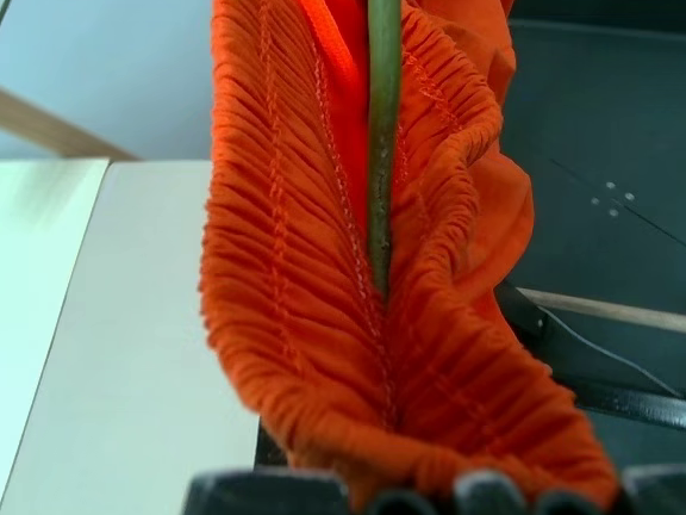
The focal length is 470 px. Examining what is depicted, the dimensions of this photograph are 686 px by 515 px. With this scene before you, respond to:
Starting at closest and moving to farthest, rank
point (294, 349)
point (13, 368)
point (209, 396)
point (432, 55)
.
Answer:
point (294, 349)
point (432, 55)
point (209, 396)
point (13, 368)

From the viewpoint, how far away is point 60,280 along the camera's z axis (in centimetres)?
54.0

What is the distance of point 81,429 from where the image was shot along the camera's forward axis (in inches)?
17.55

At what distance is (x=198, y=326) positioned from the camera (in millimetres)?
411

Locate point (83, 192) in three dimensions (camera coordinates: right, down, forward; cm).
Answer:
(-32.5, -8.2, 57.8)

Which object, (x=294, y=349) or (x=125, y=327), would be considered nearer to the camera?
(x=294, y=349)

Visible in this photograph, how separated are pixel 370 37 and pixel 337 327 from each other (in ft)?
0.30

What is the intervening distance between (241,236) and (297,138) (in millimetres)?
36

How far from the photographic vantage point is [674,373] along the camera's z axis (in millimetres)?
848

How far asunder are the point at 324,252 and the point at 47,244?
1.911 ft

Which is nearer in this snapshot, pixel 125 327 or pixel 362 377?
pixel 362 377

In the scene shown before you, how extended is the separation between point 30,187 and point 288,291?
0.68 metres

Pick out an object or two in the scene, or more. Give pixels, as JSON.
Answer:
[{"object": "gathered waistband", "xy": [310, 266]}]

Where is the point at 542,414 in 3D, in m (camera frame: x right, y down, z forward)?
(0.040, 0.031, 0.095)

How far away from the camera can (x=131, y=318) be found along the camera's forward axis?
1.511ft

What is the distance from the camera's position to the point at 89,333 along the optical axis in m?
0.49

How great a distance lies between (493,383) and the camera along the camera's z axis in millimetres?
102

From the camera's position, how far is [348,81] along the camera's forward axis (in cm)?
15.1
